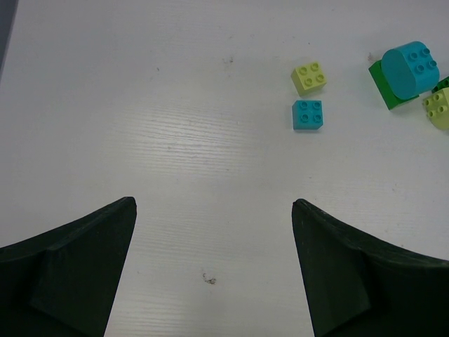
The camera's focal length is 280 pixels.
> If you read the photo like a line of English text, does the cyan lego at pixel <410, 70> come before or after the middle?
after
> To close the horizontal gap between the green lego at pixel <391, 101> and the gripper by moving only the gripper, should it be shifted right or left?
right
